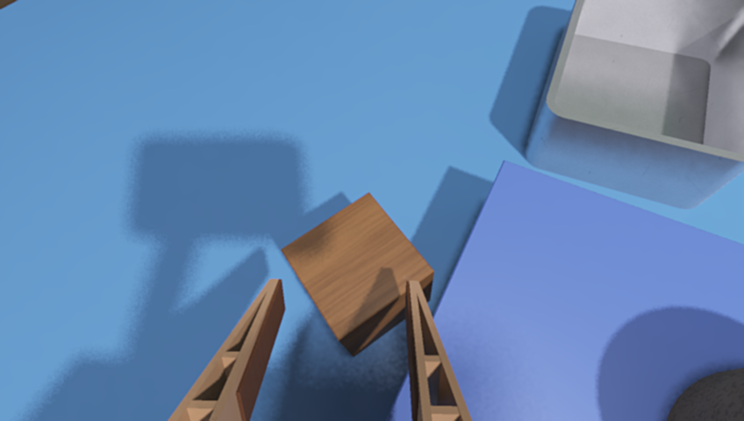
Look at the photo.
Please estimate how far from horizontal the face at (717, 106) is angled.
90 degrees
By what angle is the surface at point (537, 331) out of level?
0 degrees
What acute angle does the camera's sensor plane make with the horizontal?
28 degrees
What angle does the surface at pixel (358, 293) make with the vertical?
90 degrees
